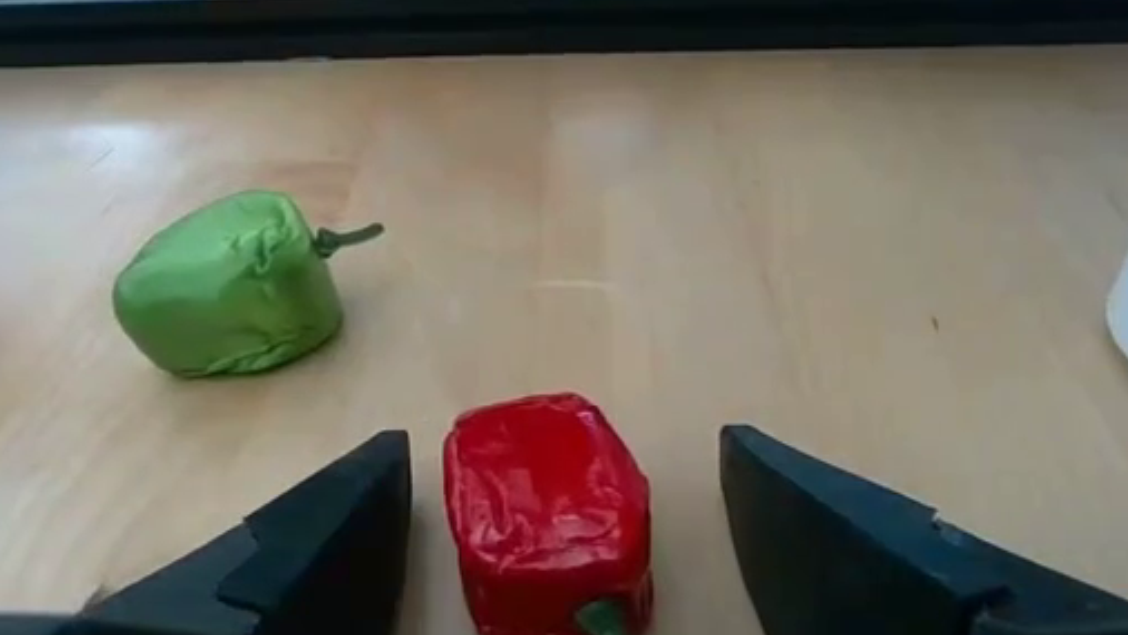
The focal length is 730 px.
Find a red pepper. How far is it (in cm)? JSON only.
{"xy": [547, 520], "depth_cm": 8.6}
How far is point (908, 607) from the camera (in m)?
0.064
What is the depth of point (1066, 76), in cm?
19.8
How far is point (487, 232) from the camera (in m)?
0.155
